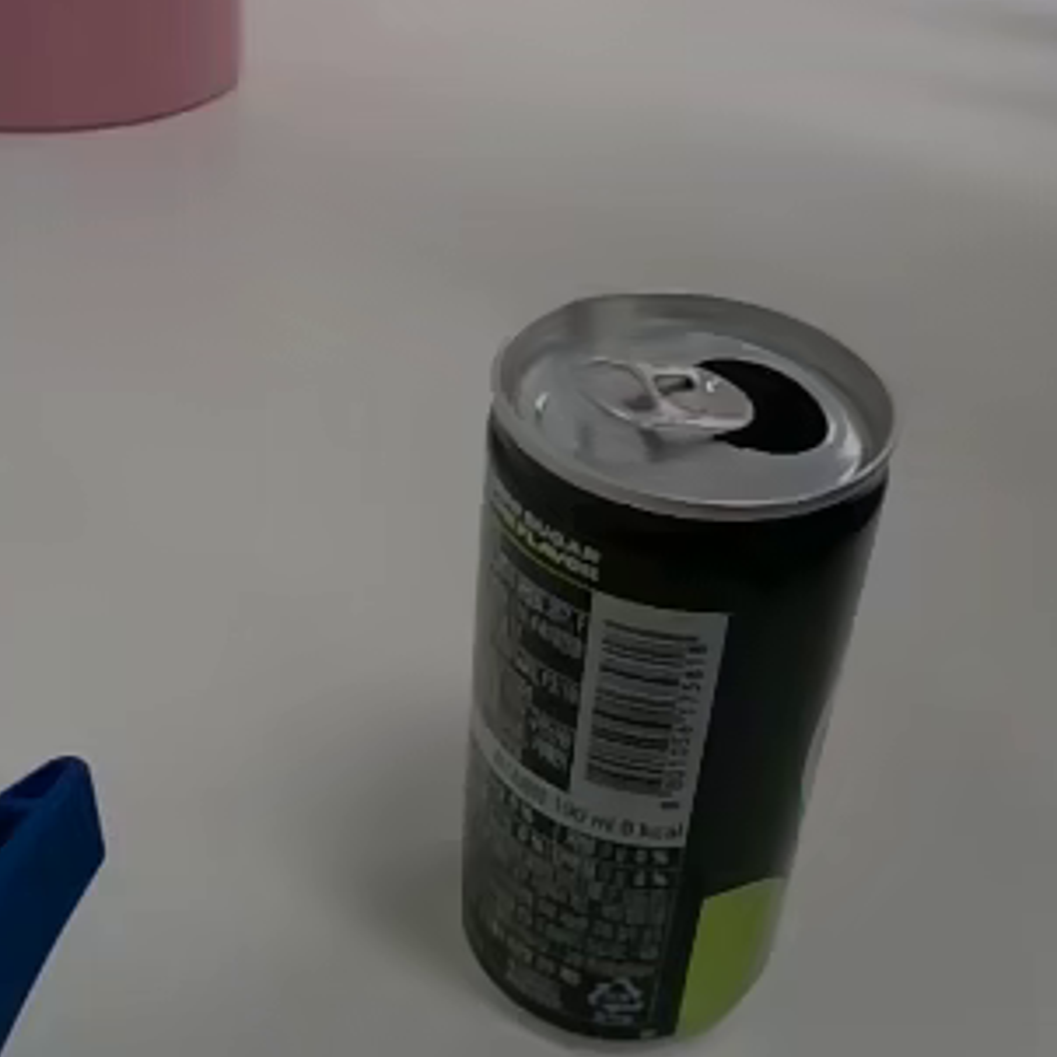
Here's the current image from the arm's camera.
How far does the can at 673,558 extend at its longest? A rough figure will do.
11 centimeters

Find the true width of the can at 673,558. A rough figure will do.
5 centimeters

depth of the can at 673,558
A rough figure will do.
16 centimeters

